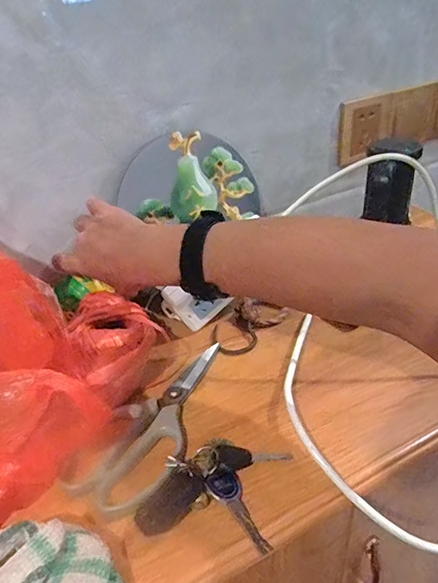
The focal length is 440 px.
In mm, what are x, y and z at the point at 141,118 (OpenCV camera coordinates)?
(-83, -186, 470)

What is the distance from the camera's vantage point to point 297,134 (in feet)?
1.94

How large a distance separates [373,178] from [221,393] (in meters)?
0.31

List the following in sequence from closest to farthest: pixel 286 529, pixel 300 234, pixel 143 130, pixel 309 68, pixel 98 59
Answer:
1. pixel 300 234
2. pixel 286 529
3. pixel 98 59
4. pixel 143 130
5. pixel 309 68

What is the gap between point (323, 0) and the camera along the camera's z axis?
1.685 ft

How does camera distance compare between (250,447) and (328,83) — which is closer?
(250,447)

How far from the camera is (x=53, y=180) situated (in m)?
0.47

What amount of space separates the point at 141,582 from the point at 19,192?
376 millimetres

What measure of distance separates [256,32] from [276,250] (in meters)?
0.33

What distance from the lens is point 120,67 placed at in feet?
1.44

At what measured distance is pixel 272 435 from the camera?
1.288ft

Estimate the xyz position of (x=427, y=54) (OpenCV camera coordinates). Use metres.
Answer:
(0.299, -0.342, 0.629)

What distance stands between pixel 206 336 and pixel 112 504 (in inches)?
8.14

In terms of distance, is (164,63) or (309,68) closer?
(164,63)

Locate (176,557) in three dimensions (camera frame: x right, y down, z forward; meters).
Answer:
(-0.031, 0.192, 0.316)

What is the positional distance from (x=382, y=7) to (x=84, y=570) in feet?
2.22

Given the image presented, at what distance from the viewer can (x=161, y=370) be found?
1.530ft

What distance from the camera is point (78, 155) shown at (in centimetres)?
46.6

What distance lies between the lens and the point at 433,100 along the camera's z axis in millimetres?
655

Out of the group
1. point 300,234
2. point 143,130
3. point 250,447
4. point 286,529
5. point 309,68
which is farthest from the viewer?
point 309,68

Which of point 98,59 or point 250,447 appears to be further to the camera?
point 98,59

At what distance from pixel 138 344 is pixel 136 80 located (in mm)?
273

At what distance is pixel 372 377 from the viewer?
0.43 meters
